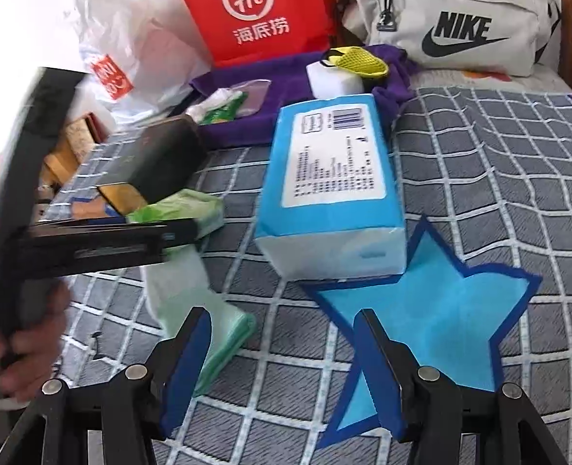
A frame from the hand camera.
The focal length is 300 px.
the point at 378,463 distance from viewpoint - 121 millimeters
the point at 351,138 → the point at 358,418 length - 184 millimeters
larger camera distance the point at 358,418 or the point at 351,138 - The point at 351,138
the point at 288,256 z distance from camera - 187 millimeters
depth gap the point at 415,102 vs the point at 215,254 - 65 millimeters
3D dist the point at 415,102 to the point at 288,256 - 268 millimeters
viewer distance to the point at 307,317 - 191 millimeters
